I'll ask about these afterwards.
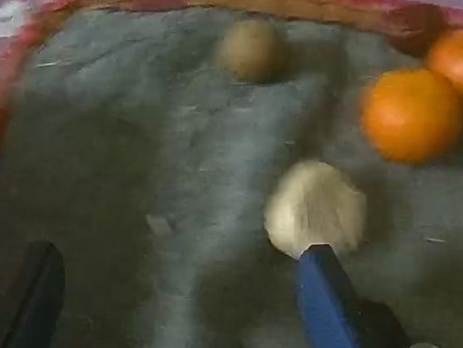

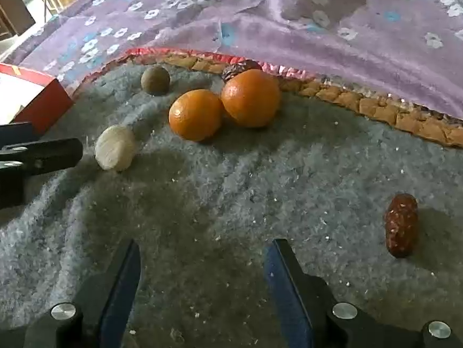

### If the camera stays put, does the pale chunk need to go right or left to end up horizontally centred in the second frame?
right

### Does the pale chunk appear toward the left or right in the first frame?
right

